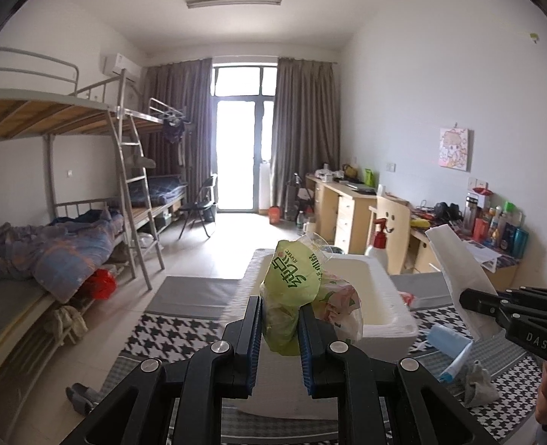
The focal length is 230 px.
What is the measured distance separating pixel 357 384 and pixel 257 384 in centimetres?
18.9

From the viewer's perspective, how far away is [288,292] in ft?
0.36

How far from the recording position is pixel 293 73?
10.926ft

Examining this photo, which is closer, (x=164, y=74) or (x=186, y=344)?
(x=186, y=344)

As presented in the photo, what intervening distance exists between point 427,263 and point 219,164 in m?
3.56

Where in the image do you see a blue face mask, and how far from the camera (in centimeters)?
(453, 348), 27.5 centimeters

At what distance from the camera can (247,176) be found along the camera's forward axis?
12.959ft

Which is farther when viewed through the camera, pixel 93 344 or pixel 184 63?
pixel 184 63

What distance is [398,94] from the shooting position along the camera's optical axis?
186.7 cm

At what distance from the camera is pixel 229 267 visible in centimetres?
217.8

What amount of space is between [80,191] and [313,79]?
12.487ft

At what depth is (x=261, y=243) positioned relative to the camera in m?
2.80

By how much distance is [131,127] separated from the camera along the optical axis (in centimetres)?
167.2

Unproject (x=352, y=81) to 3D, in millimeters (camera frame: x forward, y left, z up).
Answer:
(2914, -1169, 2158)

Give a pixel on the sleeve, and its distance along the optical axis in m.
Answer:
[457,270], 0.164 m

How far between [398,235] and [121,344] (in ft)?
5.77

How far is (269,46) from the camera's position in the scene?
317.0cm

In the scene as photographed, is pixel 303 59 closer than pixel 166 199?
No

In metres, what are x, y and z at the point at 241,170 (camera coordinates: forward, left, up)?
(3.916, 0.547, 0.889)
